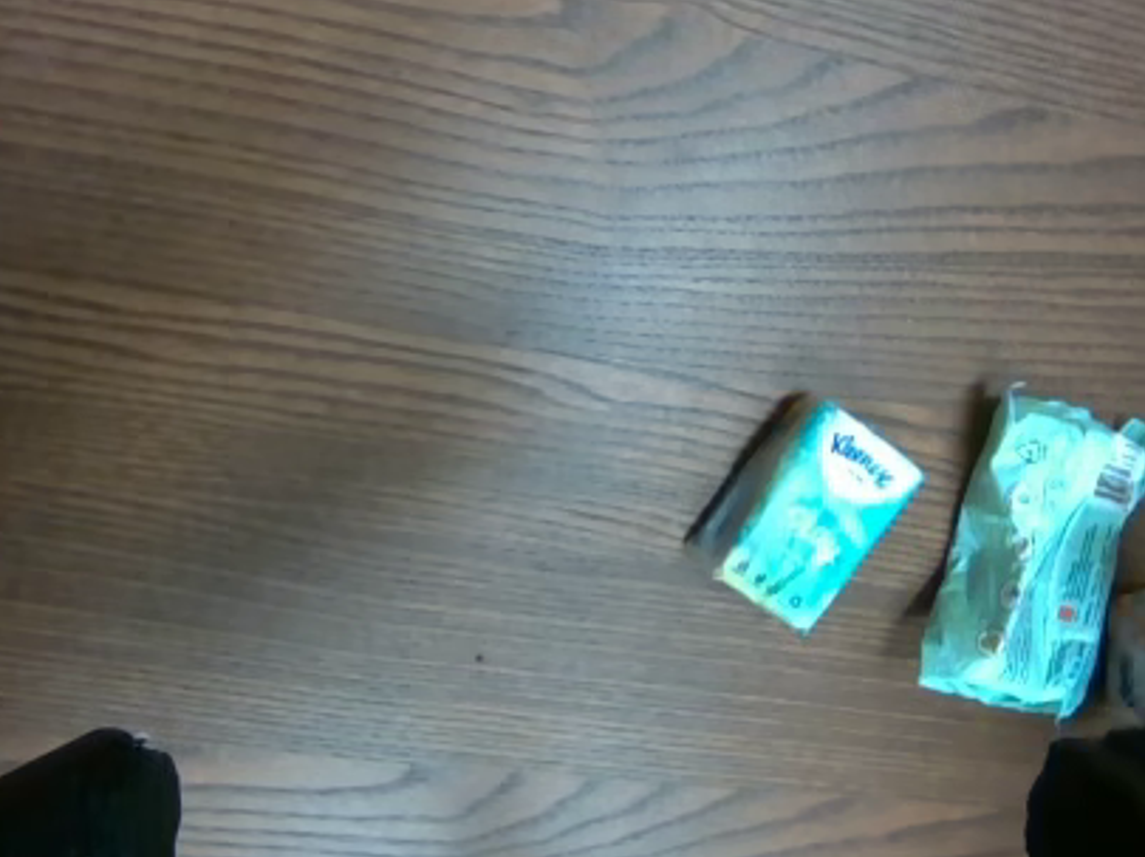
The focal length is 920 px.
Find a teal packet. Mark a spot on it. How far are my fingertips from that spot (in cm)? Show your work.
Where the fingertips would meet: pixel (585, 773), depth ≈ 9.5 cm
Teal packet: pixel (821, 487), depth ≈ 32.4 cm
Forward = object depth − fingertip depth = 32.4 − 9.5 = 22.9 cm
Right of the fingertips ≈ 8.1 cm
Down from the fingertips ≈ -2.0 cm
Distance = √(forward² + right² + down²) = √(22.9² + 8.1² + (-2.0)²) = 24.4 cm
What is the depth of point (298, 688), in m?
0.336
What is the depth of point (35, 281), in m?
0.297
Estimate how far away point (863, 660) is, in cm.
37.2
